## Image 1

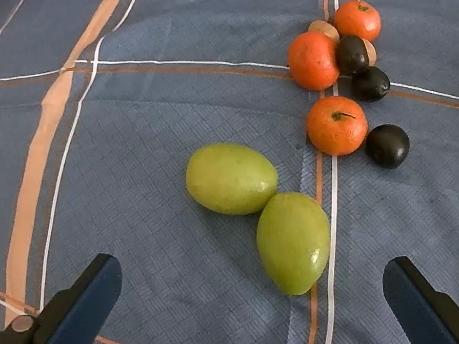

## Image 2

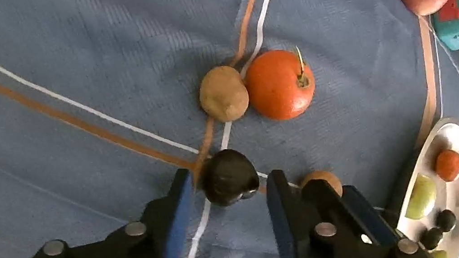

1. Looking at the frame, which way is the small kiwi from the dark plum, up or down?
up
